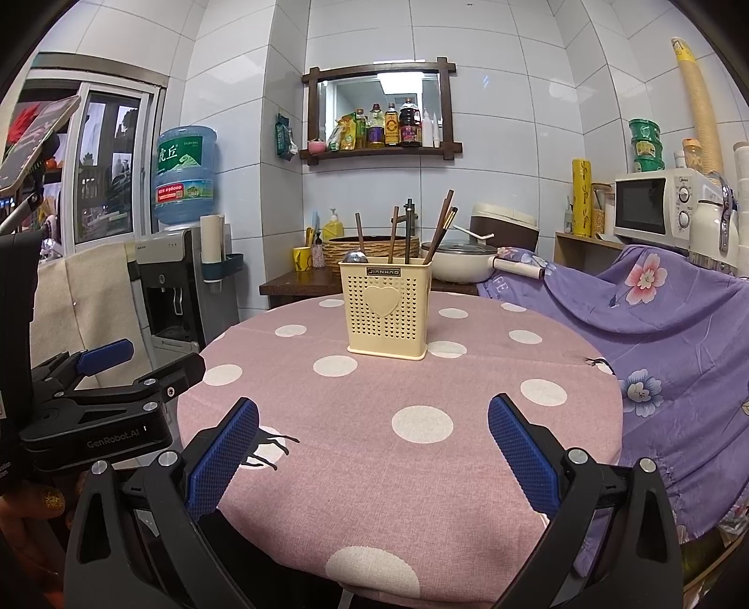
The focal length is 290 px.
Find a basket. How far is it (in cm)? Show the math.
Position in the image: (386, 297)
Edges: (345, 304), (427, 310)
Size in pixels = √((427 - 345)² + (310 - 304)²) = 82 px
Physical size ≈ 13.4 cm
Distance from the camera = focal length × physical size / size in pixels = 290 × 13.4 / 82 = 47.4 cm
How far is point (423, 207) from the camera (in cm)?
128.7
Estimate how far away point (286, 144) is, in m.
1.02
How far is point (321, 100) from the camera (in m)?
1.17
